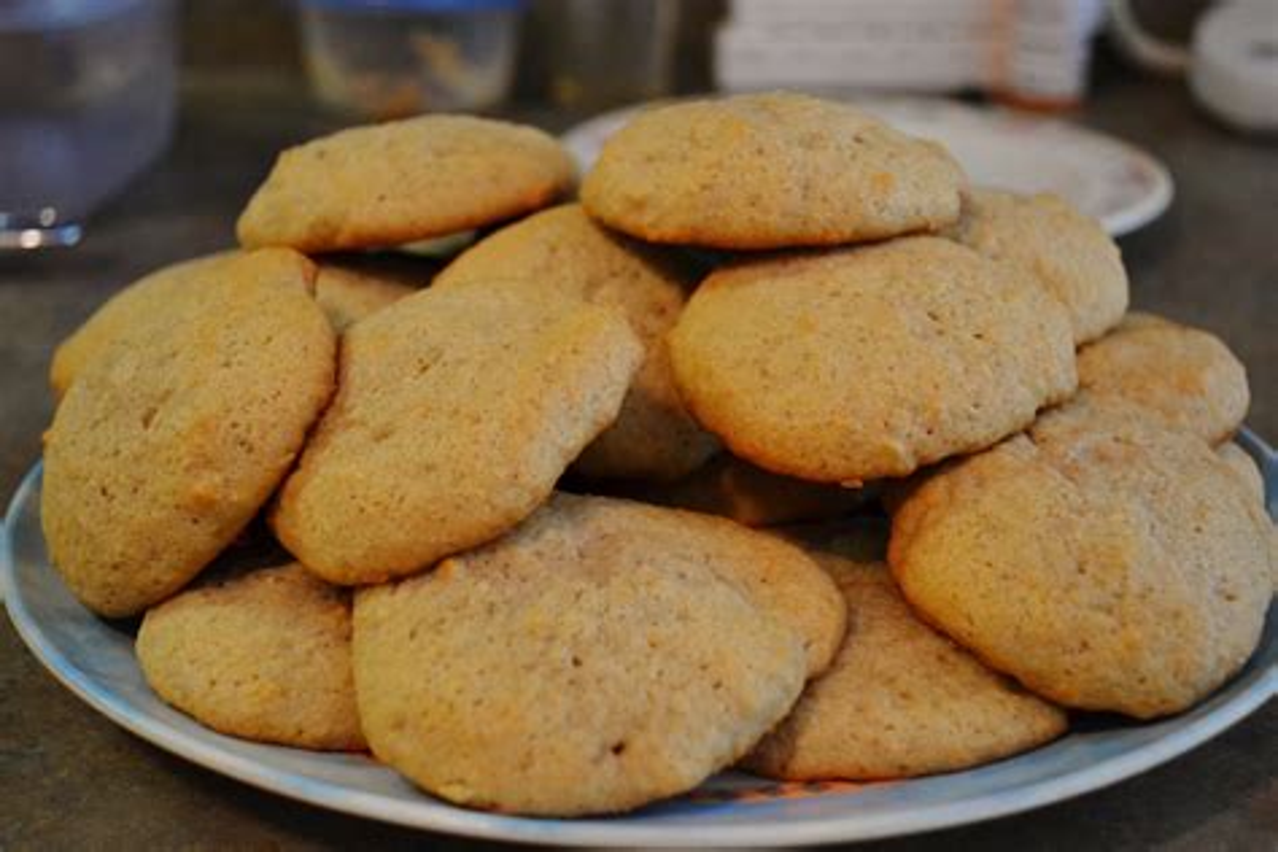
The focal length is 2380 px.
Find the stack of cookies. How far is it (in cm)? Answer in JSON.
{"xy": [659, 462], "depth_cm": 46.0}
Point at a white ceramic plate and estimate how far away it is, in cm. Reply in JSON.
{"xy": [996, 152], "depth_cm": 73.7}
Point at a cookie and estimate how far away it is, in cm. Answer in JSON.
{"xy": [570, 670], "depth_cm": 40.0}
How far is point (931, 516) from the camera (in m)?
0.433
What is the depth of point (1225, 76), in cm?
82.8
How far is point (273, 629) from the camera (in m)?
0.427
